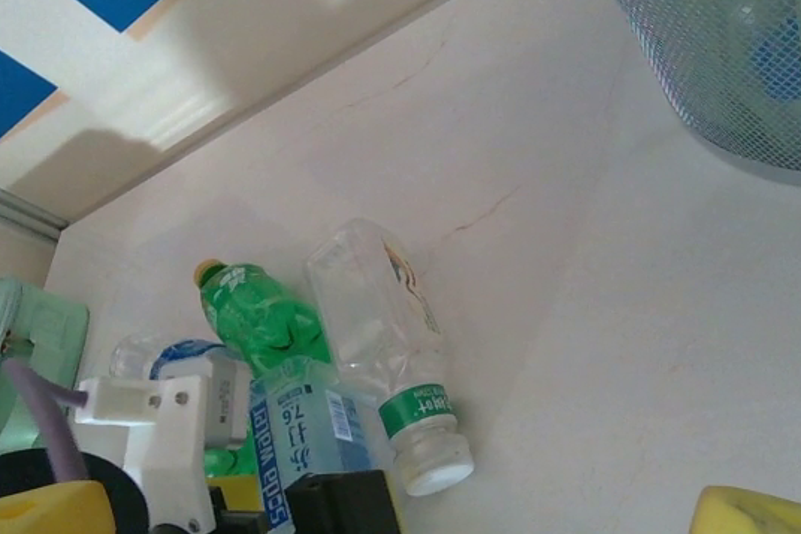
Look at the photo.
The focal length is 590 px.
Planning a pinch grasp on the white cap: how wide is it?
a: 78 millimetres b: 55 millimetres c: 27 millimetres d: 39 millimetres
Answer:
d: 39 millimetres
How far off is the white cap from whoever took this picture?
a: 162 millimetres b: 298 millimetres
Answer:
b: 298 millimetres
